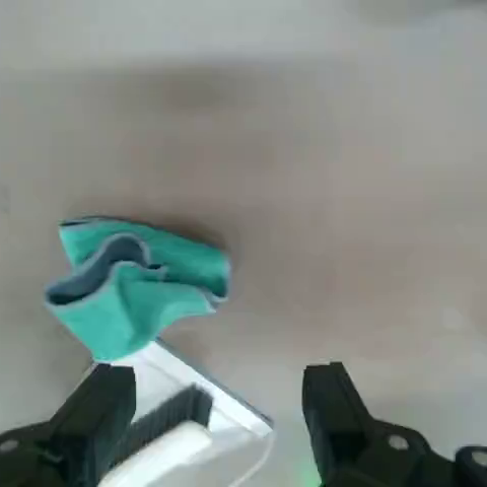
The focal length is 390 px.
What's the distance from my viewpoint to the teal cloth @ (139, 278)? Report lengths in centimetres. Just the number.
29.3

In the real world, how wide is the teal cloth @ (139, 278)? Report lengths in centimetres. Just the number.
11.6

